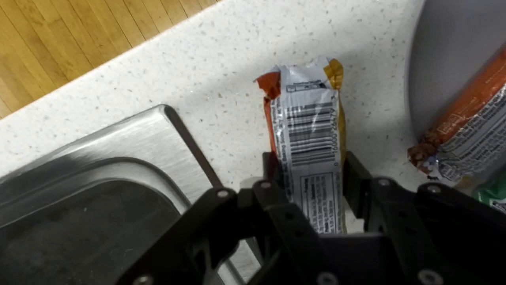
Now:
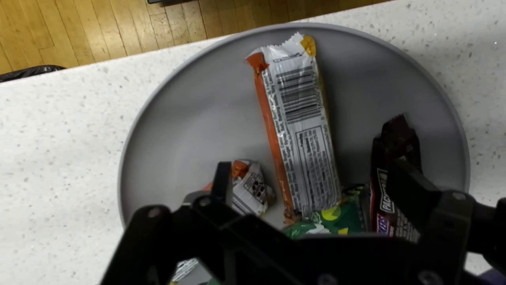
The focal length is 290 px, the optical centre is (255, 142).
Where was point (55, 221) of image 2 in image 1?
hidden
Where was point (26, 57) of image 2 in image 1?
hidden
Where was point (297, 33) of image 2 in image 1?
moved
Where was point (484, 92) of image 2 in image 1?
out of view
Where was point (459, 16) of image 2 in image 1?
out of view
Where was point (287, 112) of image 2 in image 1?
moved
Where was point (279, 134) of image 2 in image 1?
moved
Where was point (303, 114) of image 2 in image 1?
moved
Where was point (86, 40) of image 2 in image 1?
hidden
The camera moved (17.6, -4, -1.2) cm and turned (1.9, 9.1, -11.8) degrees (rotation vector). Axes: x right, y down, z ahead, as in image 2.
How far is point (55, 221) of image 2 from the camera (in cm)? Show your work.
Match in image 1: hidden, so can't triangulate
Estimated depth: about 23.8 cm
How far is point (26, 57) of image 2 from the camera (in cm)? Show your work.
Match in image 1: hidden, so can't triangulate
Estimated depth: about 101.2 cm
